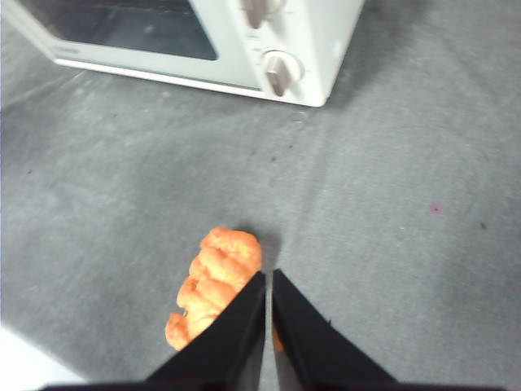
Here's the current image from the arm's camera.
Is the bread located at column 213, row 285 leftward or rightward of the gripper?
Left

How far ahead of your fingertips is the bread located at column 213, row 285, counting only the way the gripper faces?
Roughly 14.5 cm

